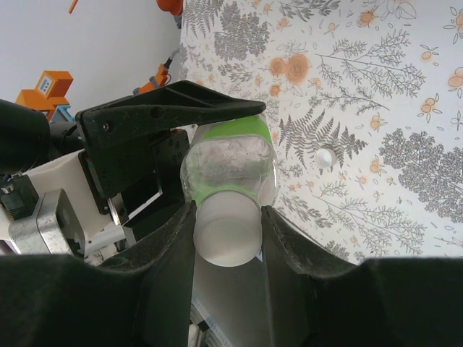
1. To grasp the white bottle cap at pixel (325, 157), what opening width is needed? Use a full sentence.
The real width of the white bottle cap at pixel (325, 157) is roughly 31 mm.
